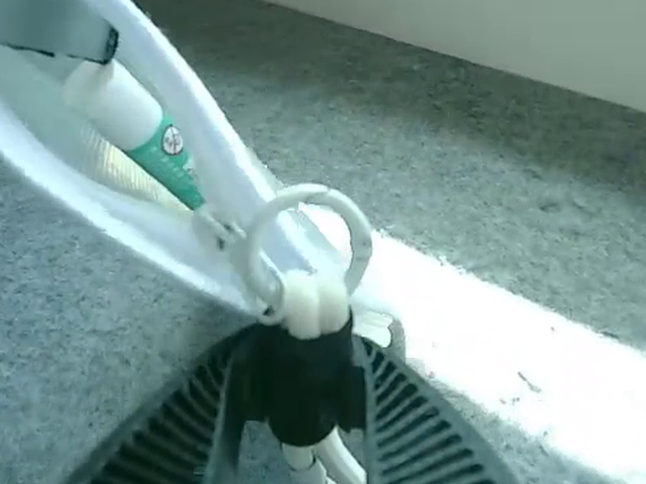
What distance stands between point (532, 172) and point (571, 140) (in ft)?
0.172

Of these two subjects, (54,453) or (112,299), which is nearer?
(54,453)

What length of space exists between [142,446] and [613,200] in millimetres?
354

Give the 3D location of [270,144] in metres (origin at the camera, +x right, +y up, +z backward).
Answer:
(-0.038, 0.070, -0.424)

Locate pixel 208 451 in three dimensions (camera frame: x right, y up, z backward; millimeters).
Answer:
(-18, -32, -92)

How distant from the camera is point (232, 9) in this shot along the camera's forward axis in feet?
1.941

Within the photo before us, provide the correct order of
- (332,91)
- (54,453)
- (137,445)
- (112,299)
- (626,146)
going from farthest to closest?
(332,91) → (626,146) → (112,299) → (54,453) → (137,445)

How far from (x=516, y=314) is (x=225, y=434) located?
23.8cm

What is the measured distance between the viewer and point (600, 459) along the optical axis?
0.818 ft

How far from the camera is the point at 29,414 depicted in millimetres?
273

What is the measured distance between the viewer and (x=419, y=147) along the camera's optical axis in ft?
1.366

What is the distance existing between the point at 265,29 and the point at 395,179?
25.2cm

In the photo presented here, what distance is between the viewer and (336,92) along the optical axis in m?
0.474

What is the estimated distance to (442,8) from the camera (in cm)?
49.0

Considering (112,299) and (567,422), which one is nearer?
(567,422)

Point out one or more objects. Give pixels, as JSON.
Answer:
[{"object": "pouch", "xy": [25, 125]}]

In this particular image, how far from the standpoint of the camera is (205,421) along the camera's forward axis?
0.098 meters

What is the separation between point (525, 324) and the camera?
30.2 cm
